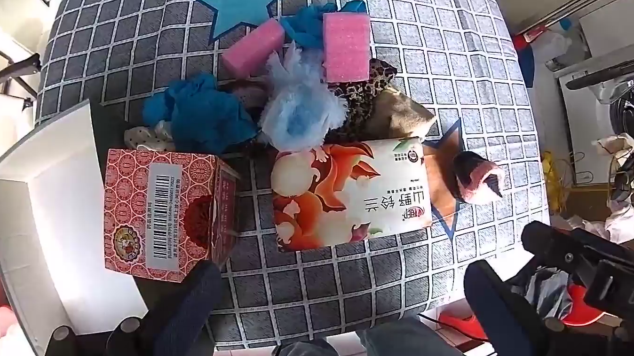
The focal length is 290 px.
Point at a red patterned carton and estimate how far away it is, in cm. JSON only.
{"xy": [165, 212], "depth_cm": 14.2}
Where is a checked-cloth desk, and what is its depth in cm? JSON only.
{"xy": [396, 1], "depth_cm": 35.4}
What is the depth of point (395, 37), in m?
0.350
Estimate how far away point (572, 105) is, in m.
1.126
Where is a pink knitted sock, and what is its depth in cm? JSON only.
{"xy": [478, 177], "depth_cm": 29.9}
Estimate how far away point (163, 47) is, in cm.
27.1
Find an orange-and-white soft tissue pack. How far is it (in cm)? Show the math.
Pixel: (351, 191)
Opposite edges: (343, 145), (357, 240)
Size in pixels = sqrt((357 - 343)^2 + (240 - 145)^2) = 96 px
True size ≈ 8.7 cm
Distance = focal length * true size / size in pixels = 290 * 8.7 / 96 = 26.3 cm
